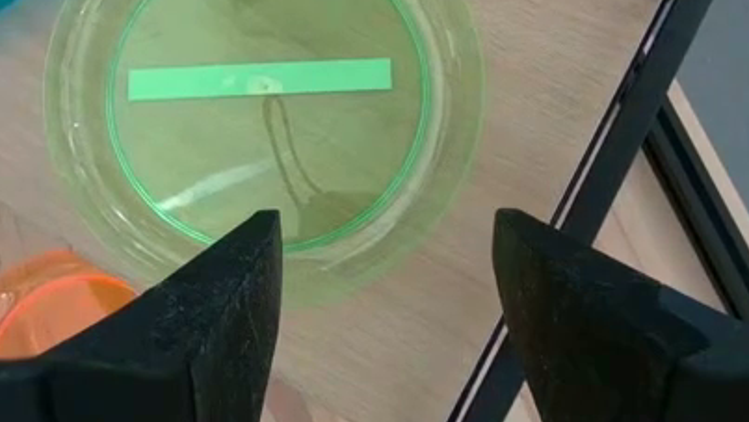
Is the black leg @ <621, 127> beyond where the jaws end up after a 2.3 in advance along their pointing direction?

Yep.

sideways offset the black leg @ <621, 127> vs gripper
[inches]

3.5 in to the right to line up with the black leg @ <621, 127>.

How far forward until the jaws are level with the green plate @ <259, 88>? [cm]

The green plate @ <259, 88>: 12.9 cm.

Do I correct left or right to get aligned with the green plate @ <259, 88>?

Left.

